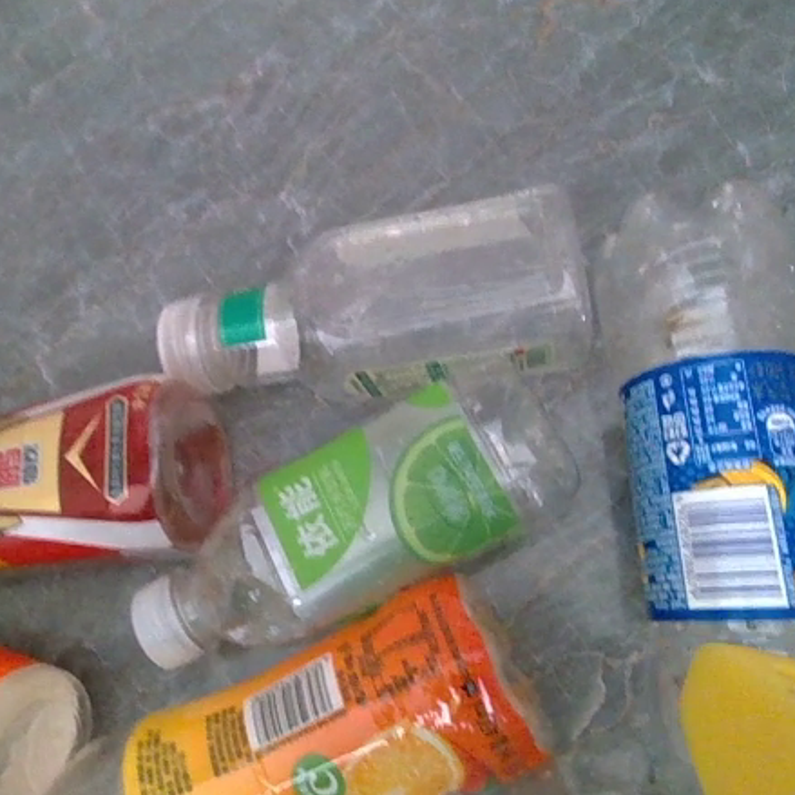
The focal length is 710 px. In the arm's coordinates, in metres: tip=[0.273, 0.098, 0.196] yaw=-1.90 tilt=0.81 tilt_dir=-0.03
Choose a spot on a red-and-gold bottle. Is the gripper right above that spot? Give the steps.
Red-and-gold bottle: at (35, 478)
Going straight down, the gripper lands at: (458, 651)
Error right in the image: about -0.146 m
Error up in the image: about 0.059 m
Image right, in the arm's axes = (cos(yaw), sin(yaw)) = (cos(-1.90), sin(-1.90)) = (-0.323, -0.946)
Image up, in the arm's axes = (-sin(yaw), cos(yaw)) = (0.946, -0.323)
Move = error right * image right + error up * image up = -0.146 * (-0.323, -0.946) + 0.059 * (0.946, -0.323) = (0.103, 0.119) m
Goal = tip + move = (0.273, 0.098) + (0.103, 0.119) = (0.376, 0.217) m
Distance to move = sqrt(0.103^2 + 0.119^2) = 0.157 m
Lined up (within 0.02 m)? 0.157 >= 0.02, so no
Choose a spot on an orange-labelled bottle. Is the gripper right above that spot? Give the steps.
Orange-labelled bottle: at (341, 730)
Going straight down, the gripper lands at: (458, 651)
Error right in the image: about -0.035 m
Error up in the image: about -0.021 m
Image right, in the arm's axes = (cos(yaw), sin(yaw)) = (cos(-1.90), sin(-1.90)) = (-0.323, -0.946)
Image up, in the arm's axes = (-sin(yaw), cos(yaw)) = (0.946, -0.323)
Move = error right * image right + error up * image up = -0.035 * (-0.323, -0.946) + (-0.021) * (0.946, -0.323) = (-0.009, 0.040) m
Goal = tip + move = (0.273, 0.098) + (-0.009, 0.040) = (0.264, 0.138) m
Distance to move = sqrt((-0.009)^2 + 0.040^2) = 0.041 m
Lined up (within 0.02 m)? 0.041 >= 0.02, so no
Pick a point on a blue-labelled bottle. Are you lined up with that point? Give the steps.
Blue-labelled bottle: at (730, 478)
Going straight down, the gripper lands at: (458, 651)
Error right in the image: about 0.079 m
Error up in the image: about 0.046 m
Image right, in the arm's axes = (cos(yaw), sin(yaw)) = (cos(-1.90), sin(-1.90)) = (-0.323, -0.946)
Image up, in the arm's axes = (-sin(yaw), cos(yaw)) = (0.946, -0.323)
Move = error right * image right + error up * image up = 0.079 * (-0.323, -0.946) + 0.046 * (0.946, -0.323) = (0.018, -0.090) m
Goal = tip + move = (0.273, 0.098) + (0.018, -0.090) = (0.291, 0.008) m
Distance to move = sqrt(0.018^2 + (-0.090)^2) = 0.092 m
Lined up (within 0.02 m)? 0.092 >= 0.02, so no
